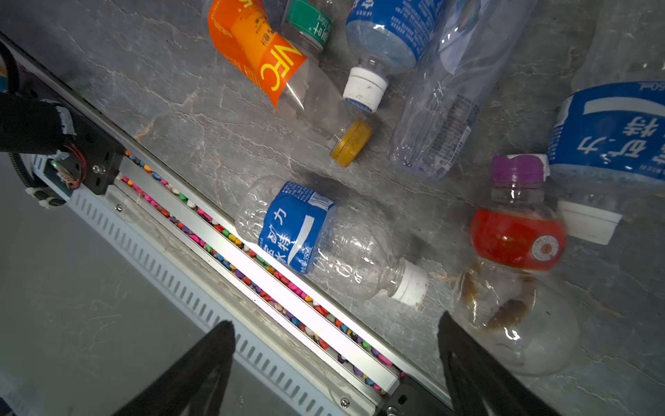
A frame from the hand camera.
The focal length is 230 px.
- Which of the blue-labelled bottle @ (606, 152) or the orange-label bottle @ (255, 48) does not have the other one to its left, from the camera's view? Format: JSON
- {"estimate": "the orange-label bottle"}
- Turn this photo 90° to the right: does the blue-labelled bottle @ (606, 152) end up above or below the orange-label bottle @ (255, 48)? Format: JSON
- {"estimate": "below"}
